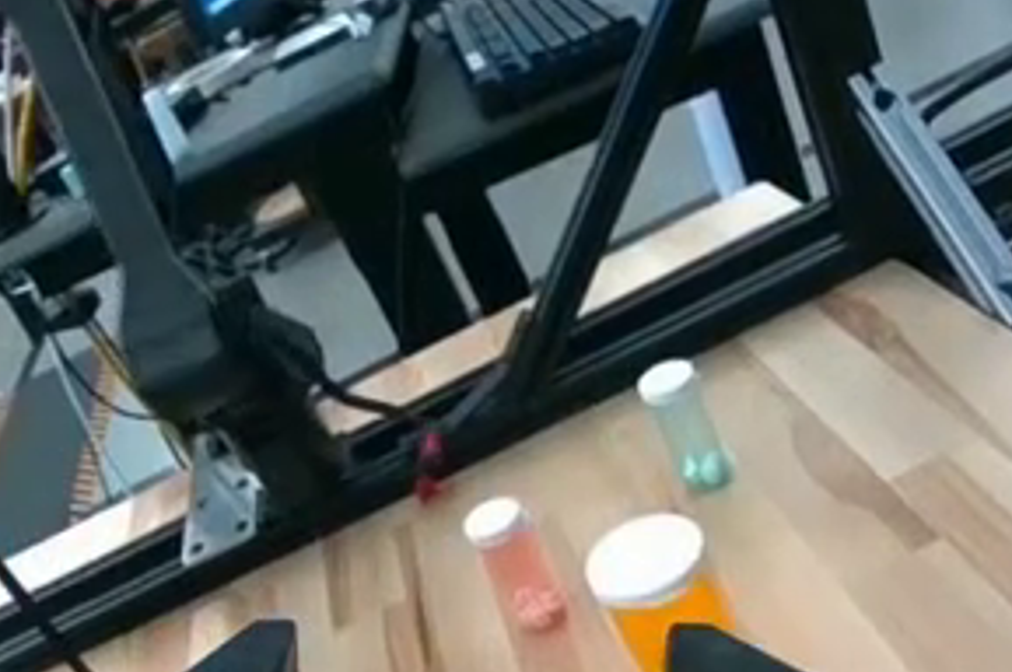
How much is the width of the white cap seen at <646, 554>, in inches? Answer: Somewhere near 1.7 inches.
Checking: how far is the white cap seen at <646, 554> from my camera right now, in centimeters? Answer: Depth: 41.7 centimeters.
